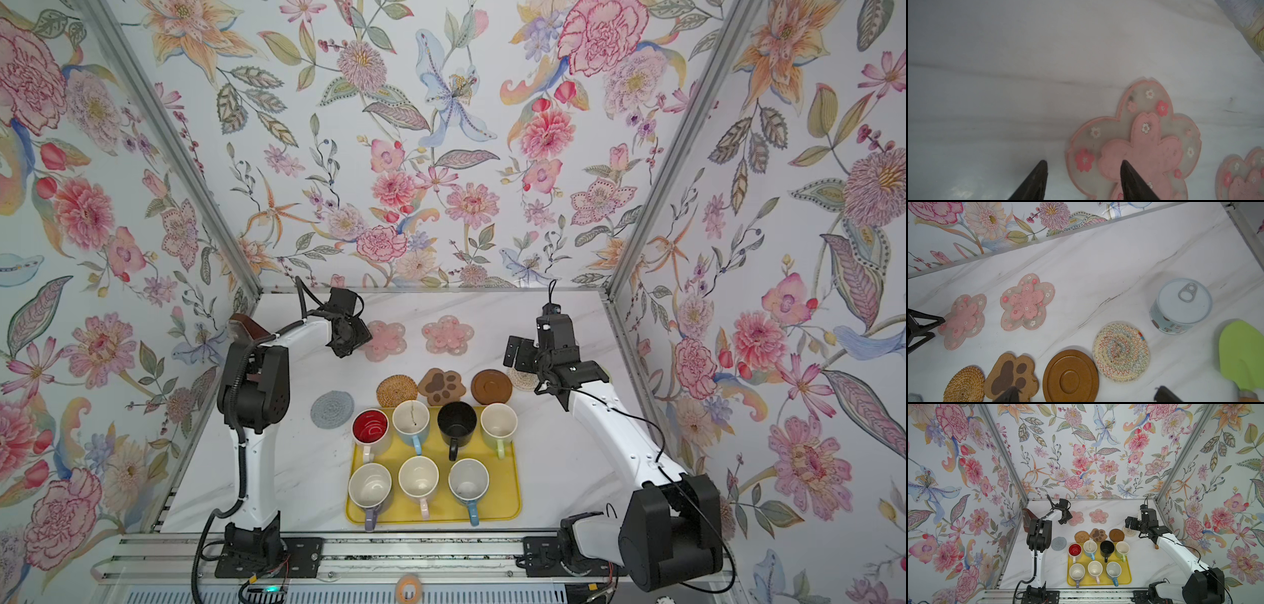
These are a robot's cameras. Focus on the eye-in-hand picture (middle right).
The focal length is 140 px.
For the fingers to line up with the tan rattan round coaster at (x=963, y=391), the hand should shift 26.8 cm left.
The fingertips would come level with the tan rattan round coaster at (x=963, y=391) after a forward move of 14.6 cm.
